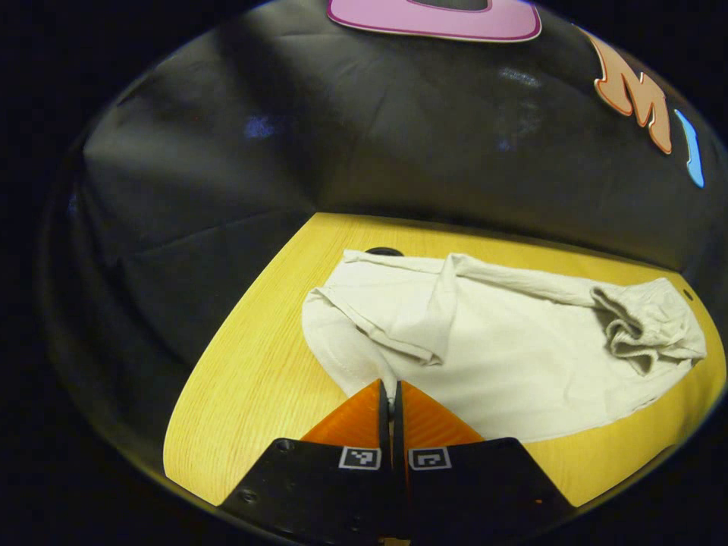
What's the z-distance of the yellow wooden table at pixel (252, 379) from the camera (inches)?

6.6 in

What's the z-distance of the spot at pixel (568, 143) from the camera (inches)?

7.9 in

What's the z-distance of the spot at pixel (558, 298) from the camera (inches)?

8.1 in

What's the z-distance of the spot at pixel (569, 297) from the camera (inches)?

7.9 in

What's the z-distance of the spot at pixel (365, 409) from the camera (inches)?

4.0 in

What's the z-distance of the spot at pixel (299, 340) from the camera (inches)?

8.0 in

